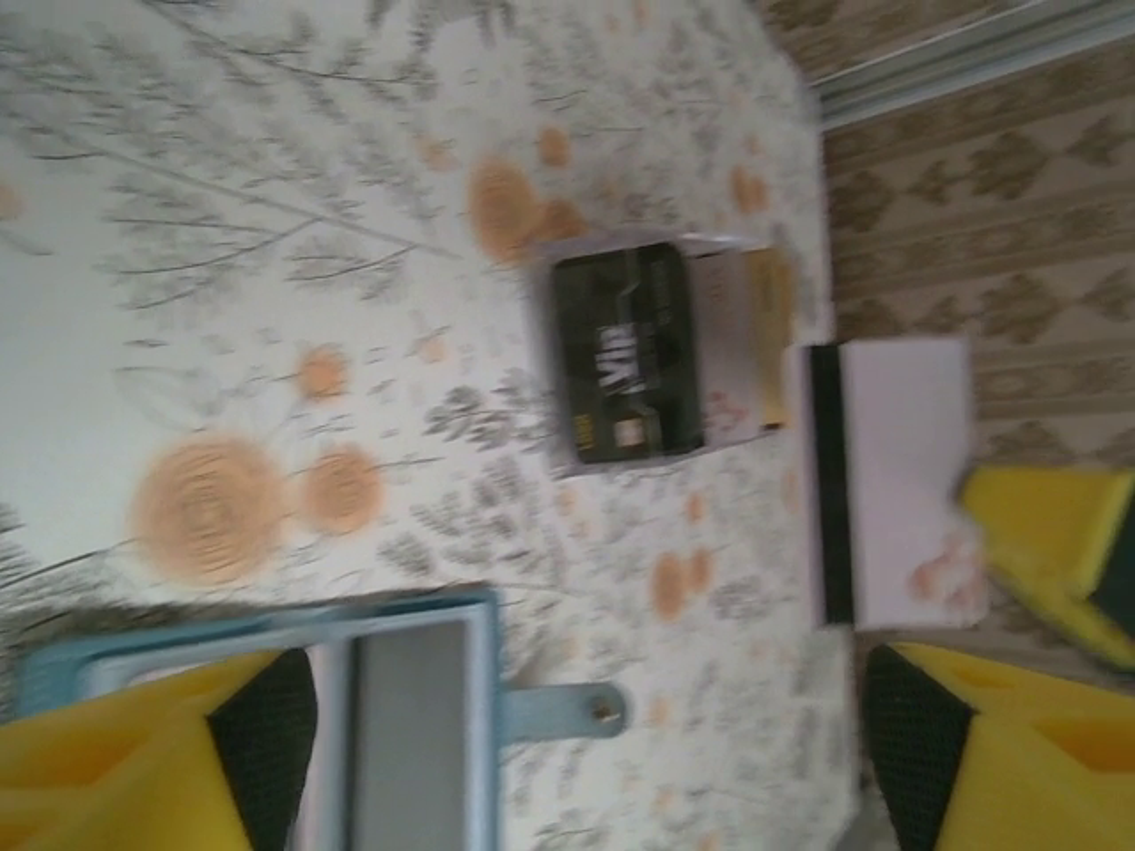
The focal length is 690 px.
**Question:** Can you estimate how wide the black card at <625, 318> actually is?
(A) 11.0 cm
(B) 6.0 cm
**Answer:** (B)

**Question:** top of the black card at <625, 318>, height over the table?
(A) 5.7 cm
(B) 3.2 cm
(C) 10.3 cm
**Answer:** (A)

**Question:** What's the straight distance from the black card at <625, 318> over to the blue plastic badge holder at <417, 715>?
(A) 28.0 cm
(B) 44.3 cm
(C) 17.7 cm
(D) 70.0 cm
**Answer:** (C)

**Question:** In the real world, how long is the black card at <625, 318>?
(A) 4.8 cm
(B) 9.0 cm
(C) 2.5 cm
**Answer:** (B)

